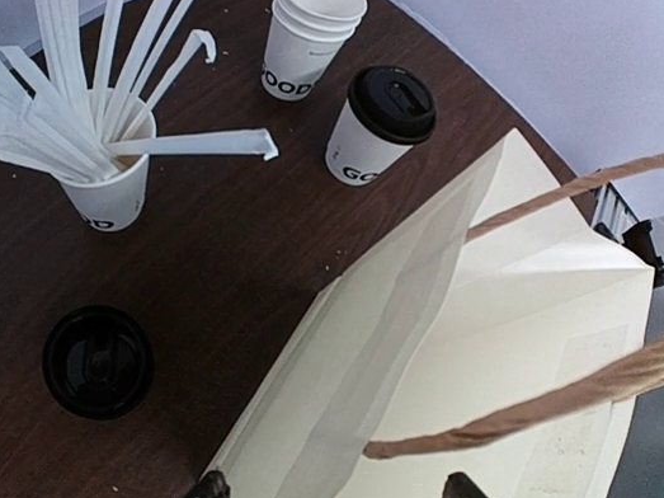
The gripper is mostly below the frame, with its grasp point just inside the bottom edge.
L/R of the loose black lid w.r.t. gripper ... Left
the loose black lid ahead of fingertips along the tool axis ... 181 mm
